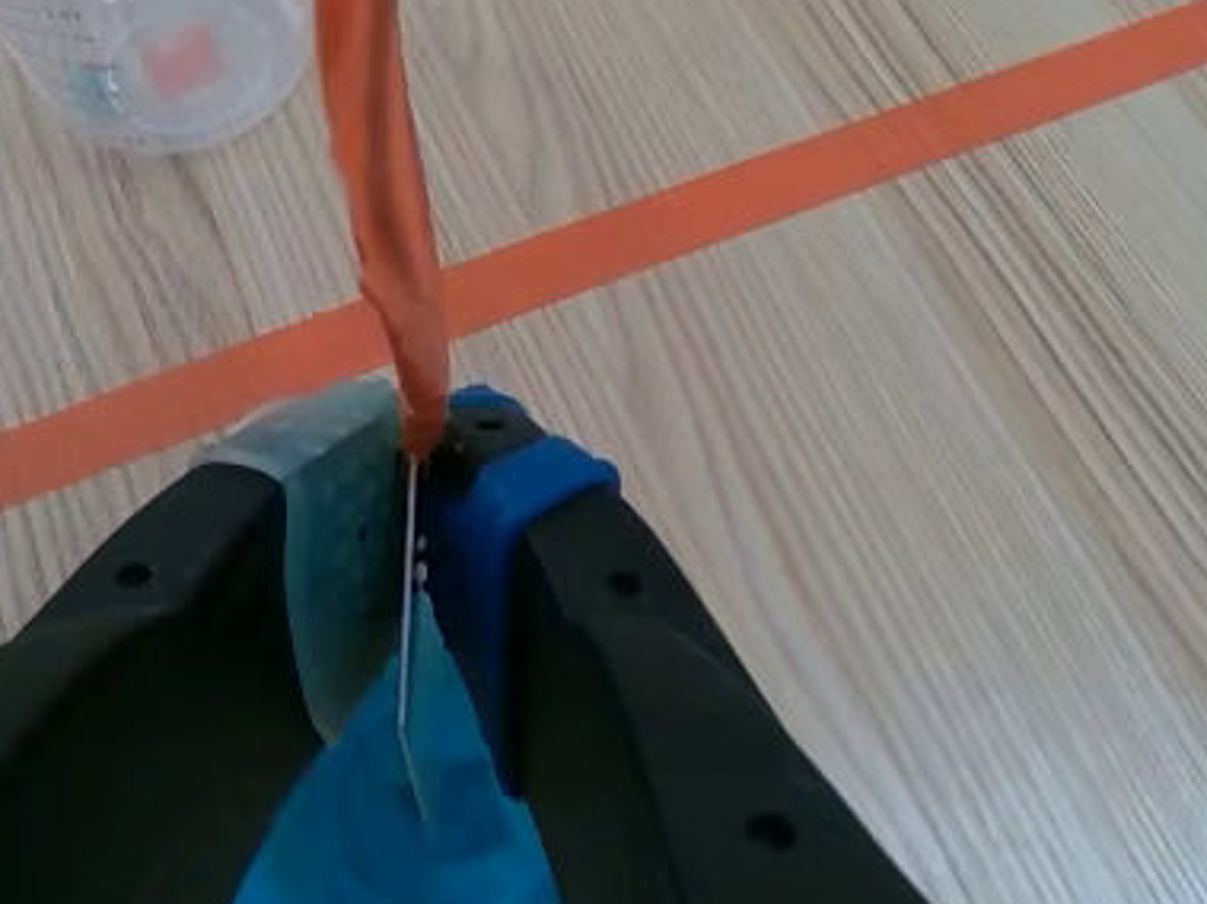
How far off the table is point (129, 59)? Its height is 4.7 cm.
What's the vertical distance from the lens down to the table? It's 26.8 cm up.
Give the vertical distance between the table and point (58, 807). It's 19.3 cm up.
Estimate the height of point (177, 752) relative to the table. Its height is 18.0 cm.
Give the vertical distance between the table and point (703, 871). It's 20.1 cm up.
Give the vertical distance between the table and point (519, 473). It's 17.0 cm up.
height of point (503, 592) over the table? It's 17.0 cm up.
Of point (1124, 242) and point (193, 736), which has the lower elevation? Point (1124, 242) is lower.
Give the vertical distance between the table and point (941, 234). It's 0.0 cm up.
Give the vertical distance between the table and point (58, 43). It's 5.5 cm up.
